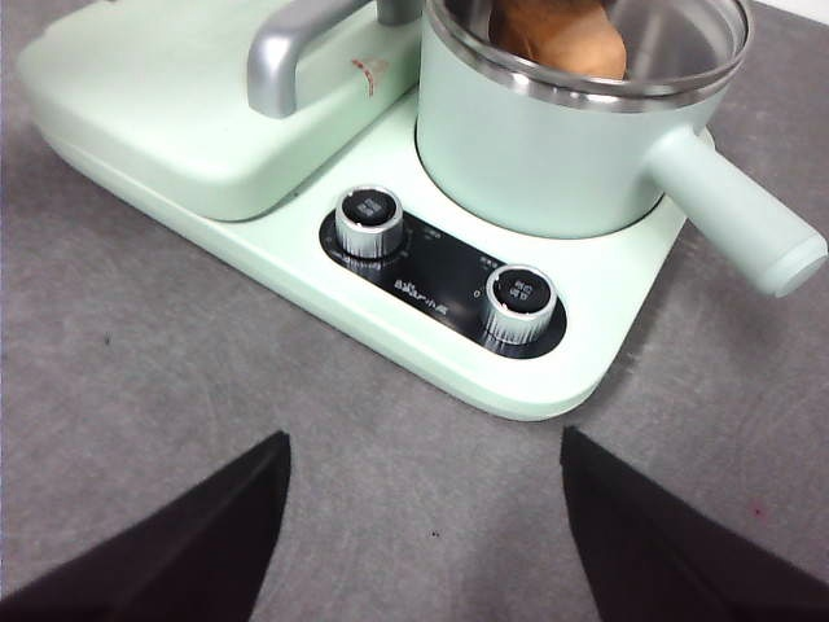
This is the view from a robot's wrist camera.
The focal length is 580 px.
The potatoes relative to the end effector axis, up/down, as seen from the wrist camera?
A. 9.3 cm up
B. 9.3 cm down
A
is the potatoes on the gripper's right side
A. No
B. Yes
B
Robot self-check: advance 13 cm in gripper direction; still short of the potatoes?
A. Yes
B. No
A
